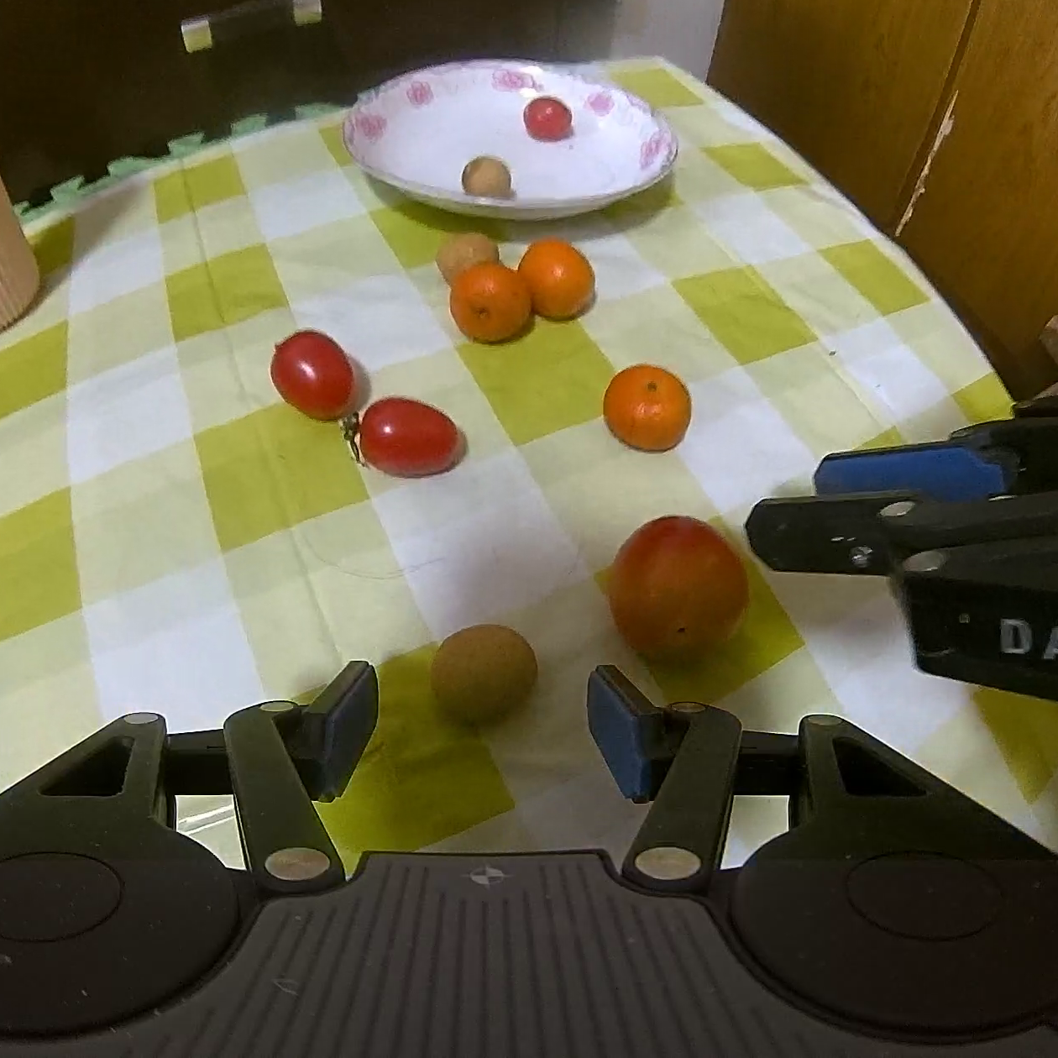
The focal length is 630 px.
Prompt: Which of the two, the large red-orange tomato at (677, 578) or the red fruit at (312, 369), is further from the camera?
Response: The farther one is the red fruit.

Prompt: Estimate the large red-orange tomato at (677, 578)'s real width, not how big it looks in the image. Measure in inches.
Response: Just about 1.6 in.

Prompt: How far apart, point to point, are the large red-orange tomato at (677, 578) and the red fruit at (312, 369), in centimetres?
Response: They're about 14.4 cm apart.

